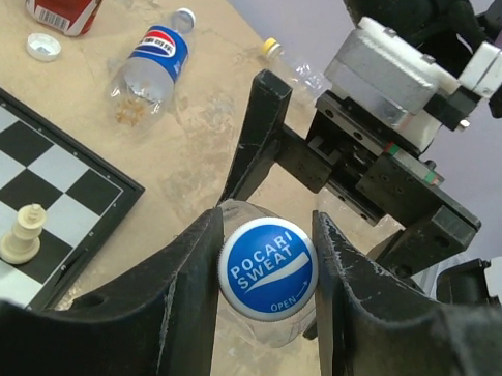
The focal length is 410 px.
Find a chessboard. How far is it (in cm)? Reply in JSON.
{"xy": [15, 161], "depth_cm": 32.6}
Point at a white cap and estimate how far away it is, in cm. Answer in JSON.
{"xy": [45, 47], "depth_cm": 42.9}
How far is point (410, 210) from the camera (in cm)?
22.2
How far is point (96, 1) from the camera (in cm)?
44.0
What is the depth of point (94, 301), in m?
0.072
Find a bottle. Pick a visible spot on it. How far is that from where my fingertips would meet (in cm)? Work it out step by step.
Where the fingertips would meet: pixel (266, 220), depth ≈ 14.8 cm
Bottle: pixel (141, 90), depth ≈ 41.5 cm
Forward = object depth - fingertip depth = 41.5 - 14.8 = 26.7 cm
Right of the fingertips ≈ -14.4 cm
Down from the fingertips ≈ -8.9 cm
Straight-line distance = sqrt(forward^2 + right^2 + down^2) = sqrt(26.7^2 + (-14.4)^2 + (-8.9)^2) = 31.6 cm
